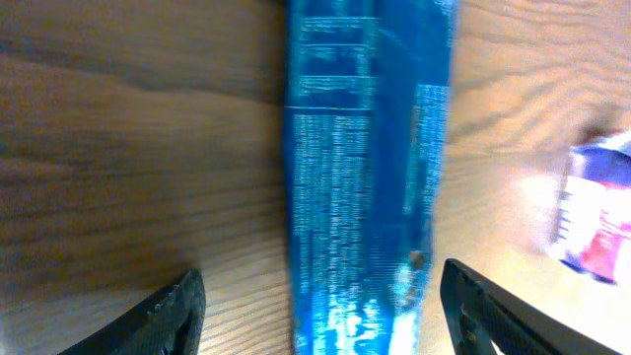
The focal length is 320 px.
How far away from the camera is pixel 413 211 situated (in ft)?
0.337

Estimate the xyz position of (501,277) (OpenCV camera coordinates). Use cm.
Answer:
(15.3, 8.2, 25.7)

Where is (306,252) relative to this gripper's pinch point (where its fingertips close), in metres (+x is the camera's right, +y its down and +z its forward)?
(-0.002, -0.010, 0.007)

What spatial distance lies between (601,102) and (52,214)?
0.435 metres

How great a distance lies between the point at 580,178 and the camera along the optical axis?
306 mm

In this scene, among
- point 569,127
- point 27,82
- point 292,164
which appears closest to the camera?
point 27,82

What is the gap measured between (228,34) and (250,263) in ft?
0.237

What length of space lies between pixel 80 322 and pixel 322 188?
0.073 m

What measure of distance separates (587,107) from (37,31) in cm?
38.7

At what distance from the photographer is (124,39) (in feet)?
0.242

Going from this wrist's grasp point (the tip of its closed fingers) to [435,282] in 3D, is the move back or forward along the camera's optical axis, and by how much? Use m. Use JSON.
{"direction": "forward", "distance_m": 0.095}

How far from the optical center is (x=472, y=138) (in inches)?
7.08

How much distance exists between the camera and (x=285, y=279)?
0.393 ft

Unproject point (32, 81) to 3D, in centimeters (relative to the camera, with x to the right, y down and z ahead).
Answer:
(-5.8, -2.0, 6.6)

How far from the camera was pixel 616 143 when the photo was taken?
293mm

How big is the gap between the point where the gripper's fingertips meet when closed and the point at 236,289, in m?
0.029

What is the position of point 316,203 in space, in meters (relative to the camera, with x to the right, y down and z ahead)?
(0.001, 0.008, 0.098)

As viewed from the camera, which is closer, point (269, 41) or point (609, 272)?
point (269, 41)

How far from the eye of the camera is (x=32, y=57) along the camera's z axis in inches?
2.57

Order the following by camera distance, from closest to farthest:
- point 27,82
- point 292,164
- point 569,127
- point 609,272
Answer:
point 27,82
point 292,164
point 569,127
point 609,272

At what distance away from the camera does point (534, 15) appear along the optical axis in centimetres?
19.2

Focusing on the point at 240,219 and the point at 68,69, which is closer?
the point at 68,69

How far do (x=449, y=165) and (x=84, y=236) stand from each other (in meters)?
0.160

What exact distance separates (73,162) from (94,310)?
39mm

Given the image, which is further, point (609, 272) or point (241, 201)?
point (609, 272)

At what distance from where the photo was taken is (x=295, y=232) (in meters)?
0.101

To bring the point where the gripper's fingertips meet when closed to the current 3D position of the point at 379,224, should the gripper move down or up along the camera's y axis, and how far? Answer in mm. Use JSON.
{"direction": "up", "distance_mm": 20}
